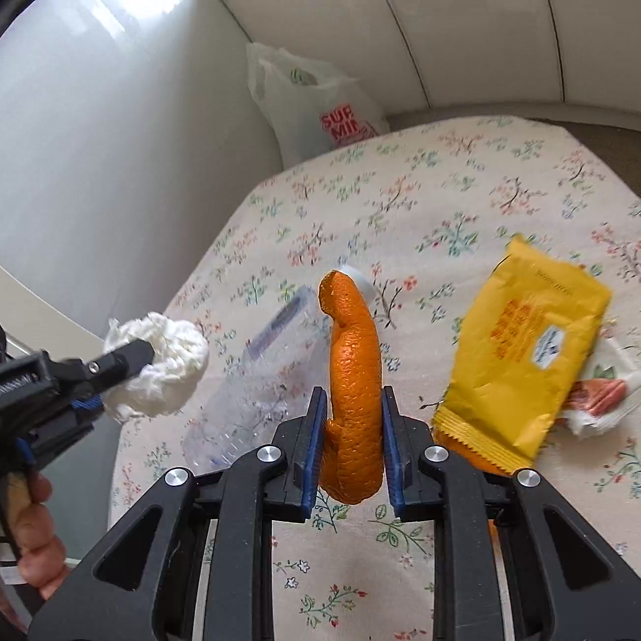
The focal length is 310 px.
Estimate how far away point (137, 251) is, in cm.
43.5
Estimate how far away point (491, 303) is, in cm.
15.9
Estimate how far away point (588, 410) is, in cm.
12.6
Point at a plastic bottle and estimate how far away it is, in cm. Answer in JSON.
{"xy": [256, 389], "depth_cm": 23.9}
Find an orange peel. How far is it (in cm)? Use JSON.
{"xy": [354, 389], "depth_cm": 10.0}
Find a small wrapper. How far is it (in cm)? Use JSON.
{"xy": [606, 395], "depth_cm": 12.1}
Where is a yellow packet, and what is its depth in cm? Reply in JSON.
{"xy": [522, 364], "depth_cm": 14.4}
